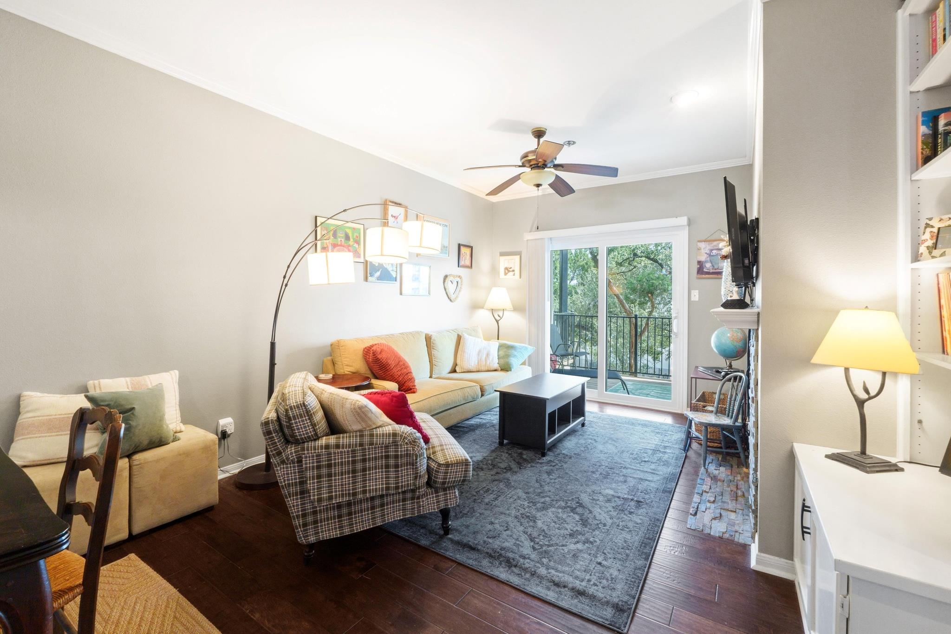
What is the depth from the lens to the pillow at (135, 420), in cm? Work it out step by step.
Edge pixels: (91, 405), (163, 386)
Actual span across the line of sight ≈ 42.3 cm
Span in the image = sqrt((163 - 91)^2 + (405 - 386)^2) = 74 px
Focal length ≈ 400 px
Depth = focal length * actual span / span in the image = 400 * 42.3 / 74 = 228.6 cm
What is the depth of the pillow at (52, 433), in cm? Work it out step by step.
Edge pixels: (14, 433), (100, 434)
Actual span across the line of sight ≈ 45.9 cm
Span in the image = sqrt((100 - 14)^2 + (434 - 433)^2) = 86 px
Depth = focal length * actual span / span in the image = 400 * 45.9 / 86 = 213.5 cm
